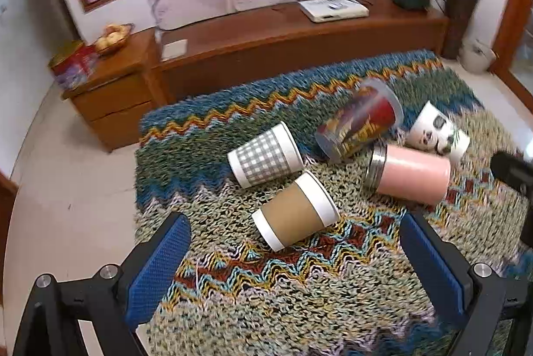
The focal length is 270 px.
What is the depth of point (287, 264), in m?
0.290
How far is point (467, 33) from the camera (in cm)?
161.6
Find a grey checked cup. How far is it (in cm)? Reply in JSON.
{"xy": [265, 155], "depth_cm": 32.7}
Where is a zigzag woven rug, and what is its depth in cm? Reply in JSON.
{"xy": [291, 305], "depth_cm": 26.0}
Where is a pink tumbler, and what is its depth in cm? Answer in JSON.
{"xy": [408, 173], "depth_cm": 29.8}
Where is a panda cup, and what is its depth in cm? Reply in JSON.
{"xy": [437, 132], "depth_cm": 33.2}
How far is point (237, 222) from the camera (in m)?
0.330
